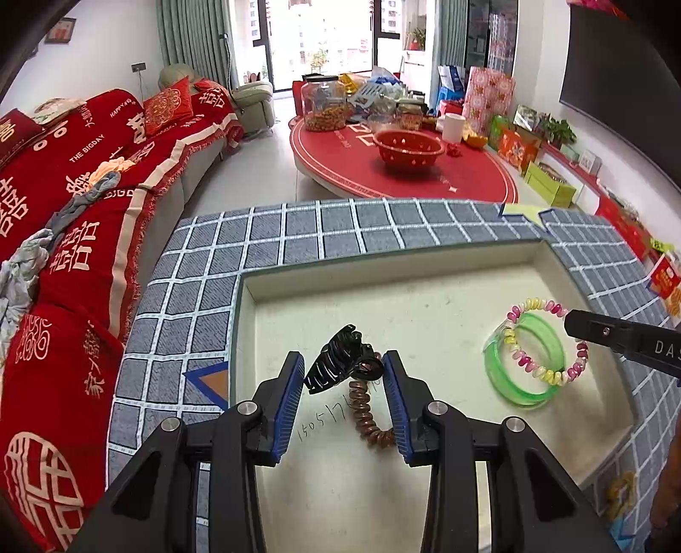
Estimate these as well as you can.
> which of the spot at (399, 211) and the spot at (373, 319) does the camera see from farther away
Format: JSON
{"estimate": "spot at (399, 211)"}
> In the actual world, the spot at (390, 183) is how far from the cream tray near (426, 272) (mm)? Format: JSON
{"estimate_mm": 414}
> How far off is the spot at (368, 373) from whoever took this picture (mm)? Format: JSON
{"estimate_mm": 123}
